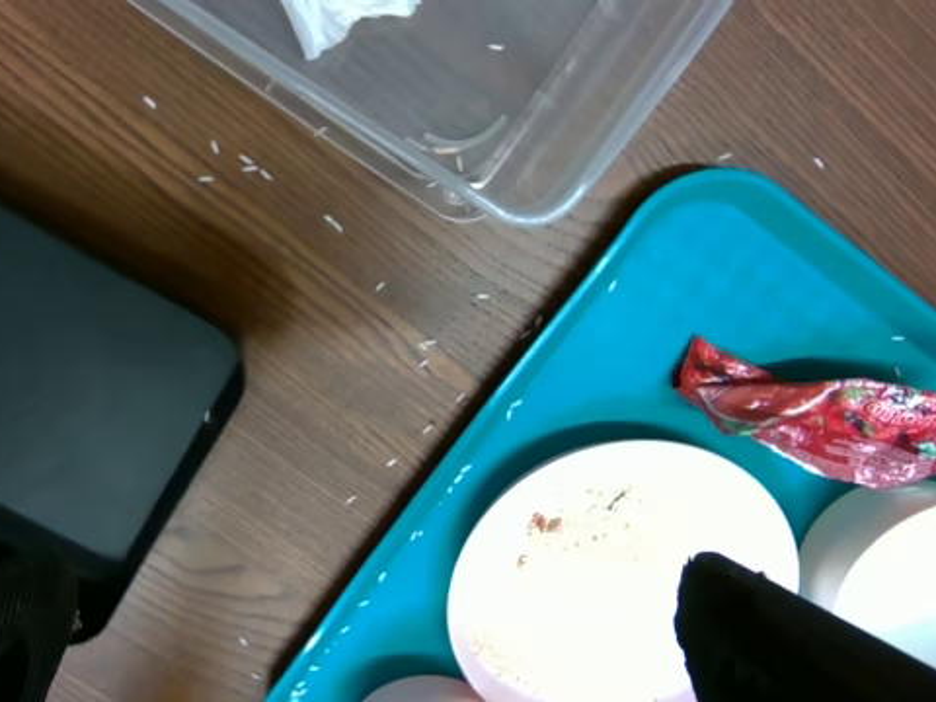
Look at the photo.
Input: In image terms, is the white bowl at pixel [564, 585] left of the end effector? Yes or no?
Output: no
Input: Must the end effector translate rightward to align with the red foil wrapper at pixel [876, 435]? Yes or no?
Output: yes
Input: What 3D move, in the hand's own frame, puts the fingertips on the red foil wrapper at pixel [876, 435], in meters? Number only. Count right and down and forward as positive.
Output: 0.237, 0.095, 0.181
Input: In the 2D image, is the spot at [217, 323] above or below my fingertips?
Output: above
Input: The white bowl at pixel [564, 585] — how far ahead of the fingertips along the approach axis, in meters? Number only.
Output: 0.184
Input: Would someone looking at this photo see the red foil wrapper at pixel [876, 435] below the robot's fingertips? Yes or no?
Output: no
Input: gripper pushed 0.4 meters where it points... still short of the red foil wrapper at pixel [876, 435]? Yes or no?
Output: no
